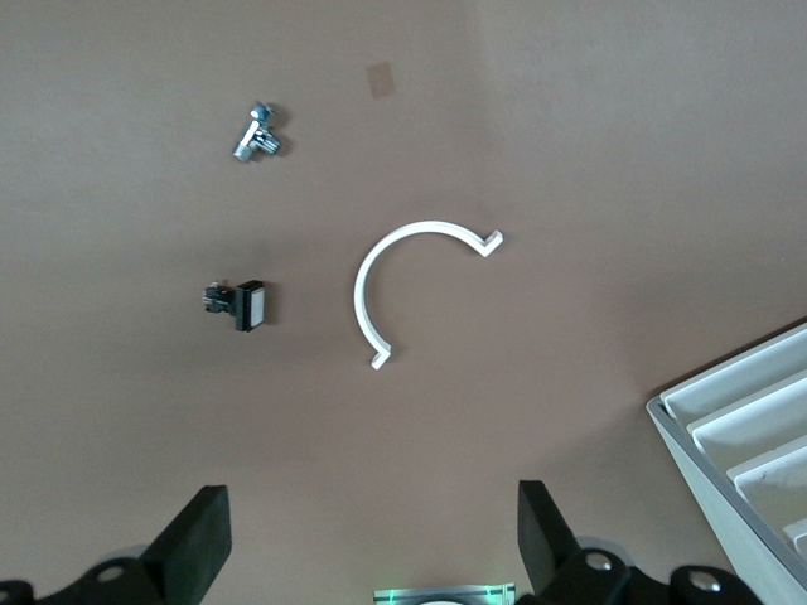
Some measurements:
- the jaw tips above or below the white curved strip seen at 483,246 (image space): Below.
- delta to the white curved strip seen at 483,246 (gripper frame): 87 millimeters to the right, then 95 millimeters up, then 344 millimeters forward.
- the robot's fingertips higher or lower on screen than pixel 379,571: Higher.
